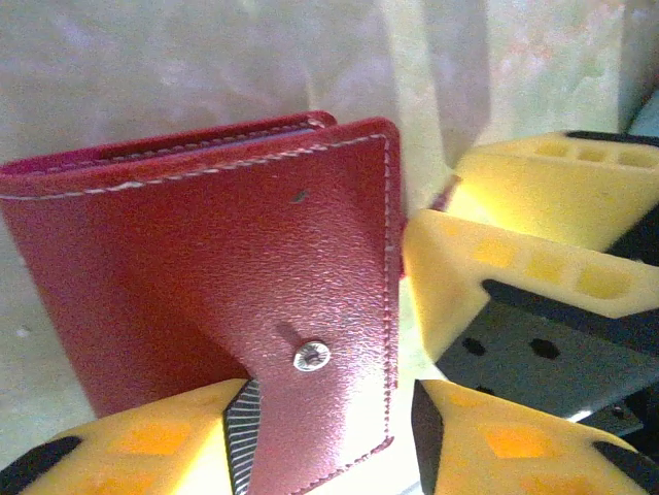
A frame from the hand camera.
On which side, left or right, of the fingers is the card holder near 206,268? Left
